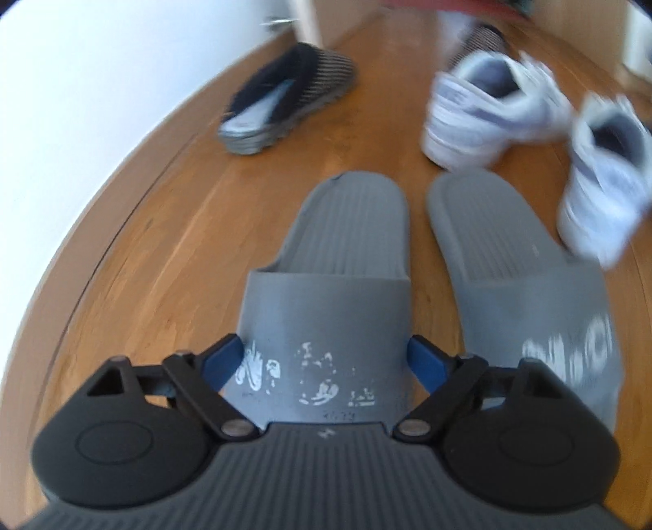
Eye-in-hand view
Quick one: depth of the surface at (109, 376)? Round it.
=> approximately 3 in
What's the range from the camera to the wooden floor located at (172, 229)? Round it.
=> approximately 11 in
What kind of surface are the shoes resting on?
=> They are resting on a brown wooden floor.
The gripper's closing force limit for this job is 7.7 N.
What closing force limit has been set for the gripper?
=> 7.7 N
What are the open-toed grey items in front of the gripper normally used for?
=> They are worn on the feet as slip-on footwear.
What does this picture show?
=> A gripper points toward a pair of grey slide sandals, with white sneakers and dark patterned slippers lying nearby.
